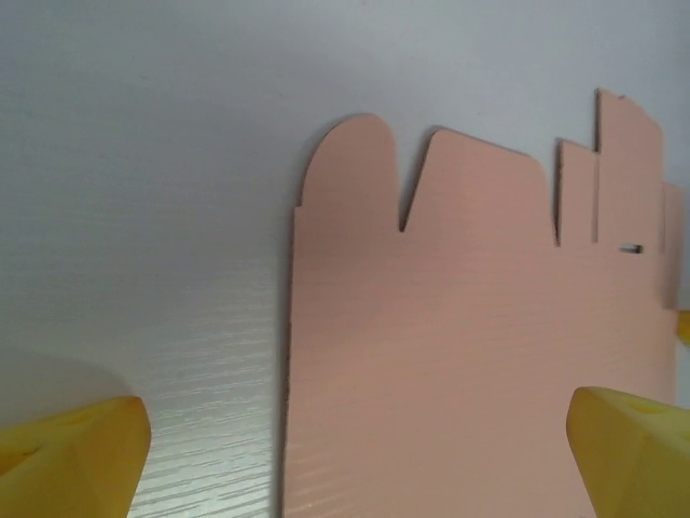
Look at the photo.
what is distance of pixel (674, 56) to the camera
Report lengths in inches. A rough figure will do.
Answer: 11 inches from the camera.
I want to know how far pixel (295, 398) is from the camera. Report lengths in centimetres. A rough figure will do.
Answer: I'd estimate 12 centimetres.
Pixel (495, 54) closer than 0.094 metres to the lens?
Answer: no
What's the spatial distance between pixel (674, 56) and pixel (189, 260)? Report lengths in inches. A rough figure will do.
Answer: Roughly 14 inches.
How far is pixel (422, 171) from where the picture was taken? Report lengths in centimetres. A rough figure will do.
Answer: Approximately 14 centimetres.
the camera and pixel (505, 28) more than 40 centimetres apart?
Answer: no
